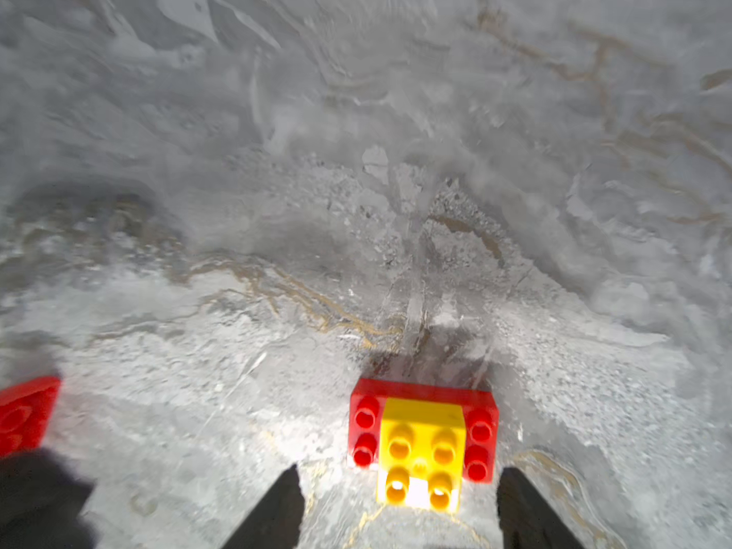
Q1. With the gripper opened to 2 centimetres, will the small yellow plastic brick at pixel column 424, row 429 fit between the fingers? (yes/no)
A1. no

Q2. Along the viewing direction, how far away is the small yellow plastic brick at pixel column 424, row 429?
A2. 13.3 centimetres

